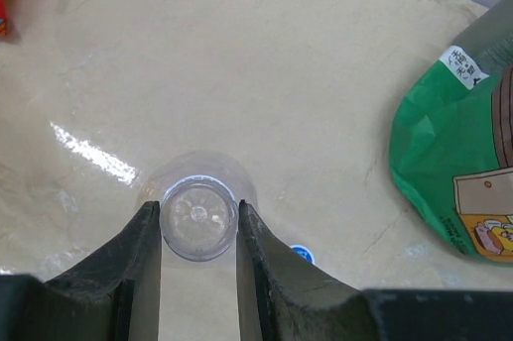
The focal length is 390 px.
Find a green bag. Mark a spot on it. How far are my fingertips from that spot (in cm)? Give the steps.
Where the fingertips would meet: pixel (199, 211), depth ≈ 14.9 cm
Green bag: pixel (451, 129), depth ≈ 27.8 cm
Forward = object depth - fingertip depth = 27.8 - 14.9 = 12.9 cm
Right of the fingertips ≈ 18.0 cm
Down from the fingertips ≈ -4.3 cm
Distance = √(forward² + right² + down²) = √(12.9² + 18.0² + (-4.3)²) = 22.6 cm
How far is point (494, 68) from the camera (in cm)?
31.6
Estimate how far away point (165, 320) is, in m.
0.326
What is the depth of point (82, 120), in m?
0.357
